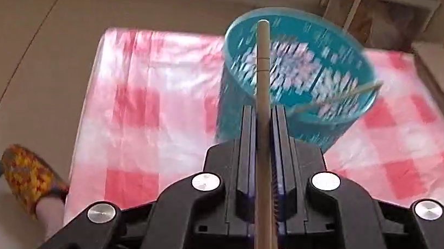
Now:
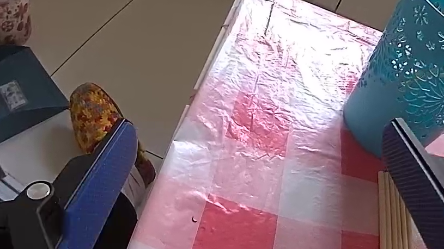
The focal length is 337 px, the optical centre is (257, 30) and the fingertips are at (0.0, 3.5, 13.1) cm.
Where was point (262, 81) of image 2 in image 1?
[127, 150]
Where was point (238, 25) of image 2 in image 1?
[98, 93]
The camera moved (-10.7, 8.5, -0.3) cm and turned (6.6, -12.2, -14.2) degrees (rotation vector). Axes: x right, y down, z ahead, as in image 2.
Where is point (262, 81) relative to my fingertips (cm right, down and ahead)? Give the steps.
Match in image 1: (127, 150)
Lens distortion: too large to triangulate
Depth ≈ 33.9 cm
Right of the camera = (x − centre x) × depth ÷ focal length = (262 − 257) × 33.9 ÷ 337 = 0.5 cm
Down from the camera = (y − centre y) × depth ÷ focal length = (81 − 30) × 33.9 ÷ 337 = 5.1 cm
Offset = (right, down, depth) − fingertips = (0.5, 5.1, 33.9) − (0.0, 3.5, 13.1) = (0.5, 1.6, 20.8) cm
Is that point where the fingertips would close? no
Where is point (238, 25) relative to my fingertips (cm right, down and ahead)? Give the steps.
Match in image 1: (98, 93)
Lens distortion: too large to triangulate
Depth ≈ 39.0 cm
Right of the camera = (x − centre x) × depth ÷ focal length = (238 − 257) × 39.0 ÷ 337 = -2.2 cm
Down from the camera = (y − centre y) × depth ÷ focal length = (25 − 30) × 39.0 ÷ 337 = -0.6 cm
Offset = (right, down, depth) − fingertips = (-2.2, -0.6, 39.0) − (0.0, 3.5, 13.1) = (-2.2, -4.1, 25.9) cm
Is that point where the fingertips would close? no
